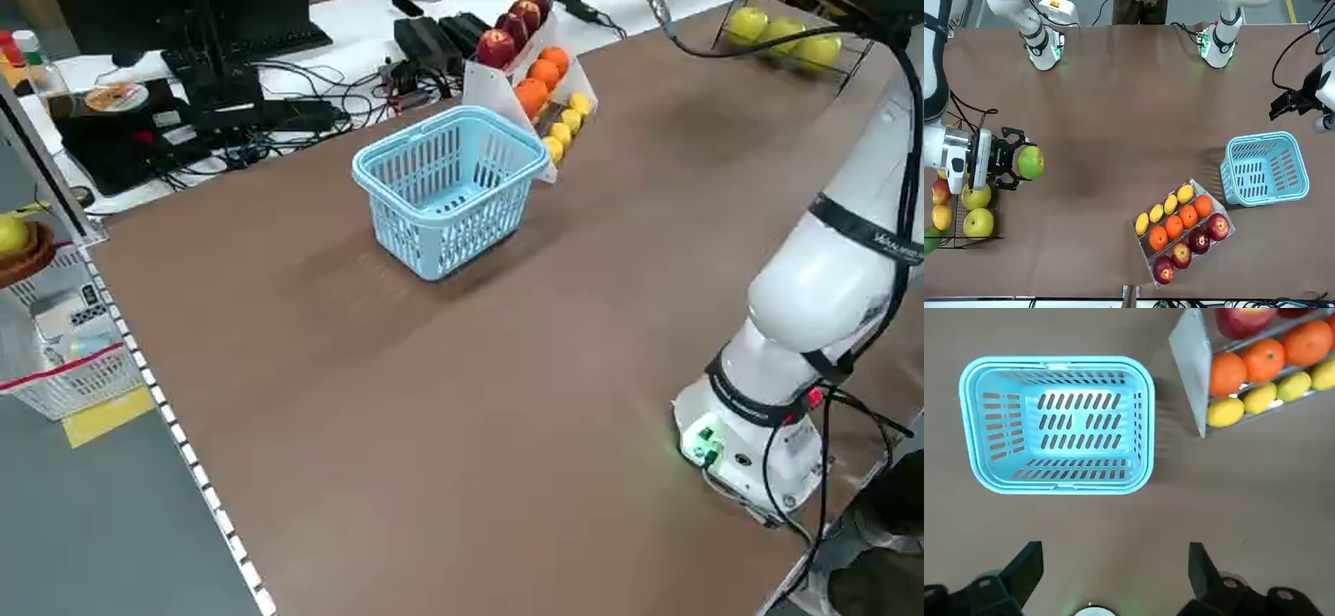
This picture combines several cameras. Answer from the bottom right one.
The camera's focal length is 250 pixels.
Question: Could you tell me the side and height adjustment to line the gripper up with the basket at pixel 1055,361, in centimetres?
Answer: Left 11.6 centimetres, up 18.5 centimetres.

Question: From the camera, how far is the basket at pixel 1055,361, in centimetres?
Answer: About 39.9 centimetres.

